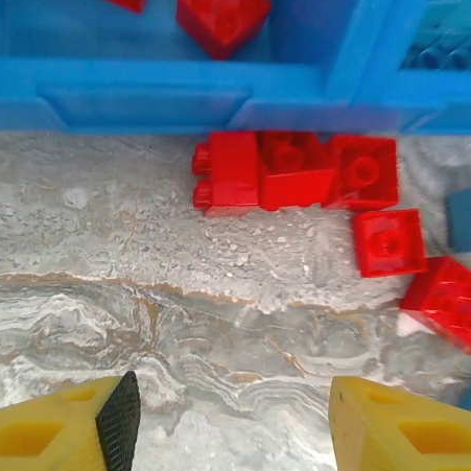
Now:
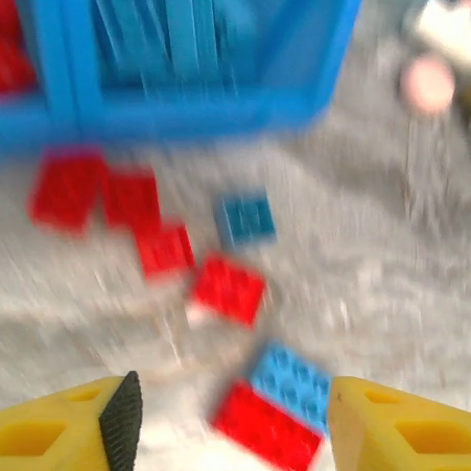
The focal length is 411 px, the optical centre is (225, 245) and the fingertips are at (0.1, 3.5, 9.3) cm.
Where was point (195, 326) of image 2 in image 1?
[407, 340]
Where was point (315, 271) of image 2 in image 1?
out of view
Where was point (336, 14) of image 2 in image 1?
out of view
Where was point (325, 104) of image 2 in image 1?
out of view
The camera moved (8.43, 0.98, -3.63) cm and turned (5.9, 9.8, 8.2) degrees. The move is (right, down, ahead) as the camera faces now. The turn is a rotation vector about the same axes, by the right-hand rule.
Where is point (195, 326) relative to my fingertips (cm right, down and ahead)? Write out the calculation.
Same point in image 1: (407, 340)
Lens distortion: small
Without the rotation = (407, 340) rotated by (-5.9, -9.8, -8.2) degrees = (346, 357)
Parallax in x = 346 - 195 = 151 px
Pixels from centre = 346 - 225 = 121 px
Depth = (focal length · move right - pixels from centre · move ahead) / parallax = (411 · 8.43 - 121 · (-3.63)) / 151 = (3464.73 - (-439.23)) / 151 = 3903.96 / 151 = 25.9 cm
Right of the camera = (x - centre x) · depth / focal length = (195 - 225) · 25.9 / 411 = -1.9 cm
Down from the camera = (y - centre y) · depth / focal length = (326 - 245) · 25.9 / 411 = 5.1 cm
Offset = (right, down, depth) - fingertips = (-1.9, 5.1, 25.9) - (0.1, 3.5, 9.3) = (-2.0, 1.6, 16.6) cm
Between the fingers? no
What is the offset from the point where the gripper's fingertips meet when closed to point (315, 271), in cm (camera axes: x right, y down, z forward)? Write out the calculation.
Same point in image 1: out of view, so can't triangulate
Depth ≈ 29.4 cm
Right of the camera = (x - centre x) · depth / focal length = (315 - 225) · 29.4 / 411 = 6.4 cm
Down from the camera = (y - centre y) · depth / focal length = (271 - 245) · 29.4 / 411 = 1.9 cm
Offset = (right, down, depth) - fingertips = (6.4, 1.9, 29.4) - (0.1, 3.5, 9.3) = (6.3, -1.6, 20.1) cm
Between the fingers? no
